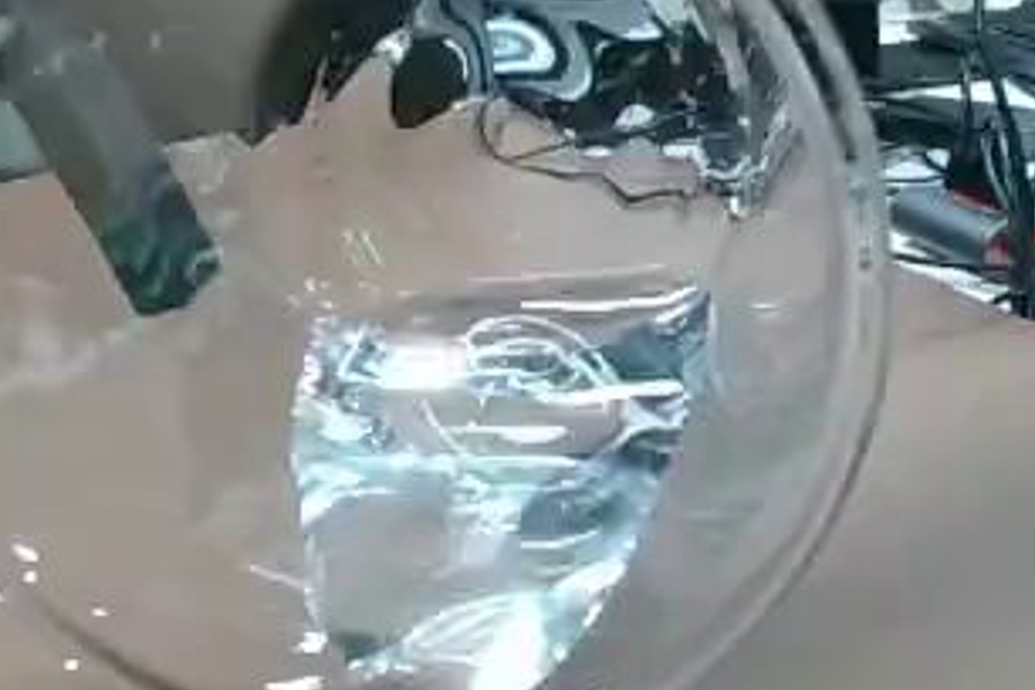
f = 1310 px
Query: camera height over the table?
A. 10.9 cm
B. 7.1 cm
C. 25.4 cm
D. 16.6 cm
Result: C. 25.4 cm
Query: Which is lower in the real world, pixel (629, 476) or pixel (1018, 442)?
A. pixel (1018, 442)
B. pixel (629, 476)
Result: A. pixel (1018, 442)
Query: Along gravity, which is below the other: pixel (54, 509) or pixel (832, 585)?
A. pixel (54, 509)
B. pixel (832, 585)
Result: B. pixel (832, 585)
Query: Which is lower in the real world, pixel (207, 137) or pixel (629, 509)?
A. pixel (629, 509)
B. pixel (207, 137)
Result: A. pixel (629, 509)
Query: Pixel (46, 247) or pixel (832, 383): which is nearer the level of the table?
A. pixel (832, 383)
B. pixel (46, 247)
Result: A. pixel (832, 383)
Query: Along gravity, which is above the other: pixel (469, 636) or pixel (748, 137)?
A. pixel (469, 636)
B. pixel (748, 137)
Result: B. pixel (748, 137)
